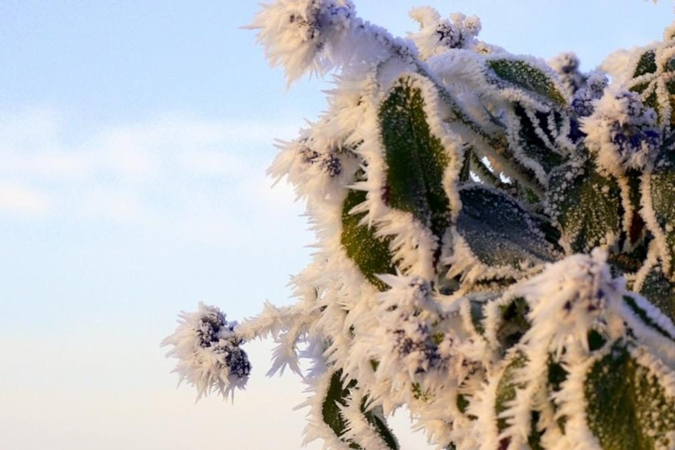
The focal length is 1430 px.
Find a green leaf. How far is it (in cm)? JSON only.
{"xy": [413, 157], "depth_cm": 49.0}
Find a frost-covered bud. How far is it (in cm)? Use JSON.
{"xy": [569, 299], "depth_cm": 40.5}
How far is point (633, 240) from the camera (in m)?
0.52
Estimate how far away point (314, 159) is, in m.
0.51
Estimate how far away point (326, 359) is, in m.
0.63
